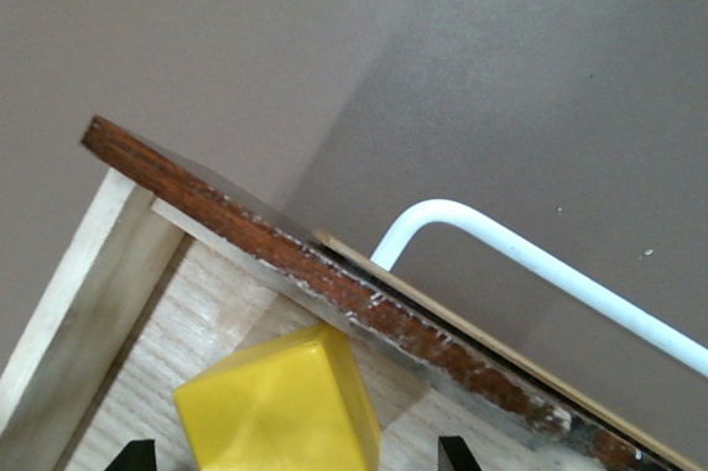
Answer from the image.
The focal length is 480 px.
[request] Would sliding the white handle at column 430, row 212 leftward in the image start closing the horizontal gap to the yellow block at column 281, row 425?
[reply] Yes.
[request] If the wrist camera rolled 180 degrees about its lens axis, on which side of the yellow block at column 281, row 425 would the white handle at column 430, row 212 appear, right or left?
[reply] Left.
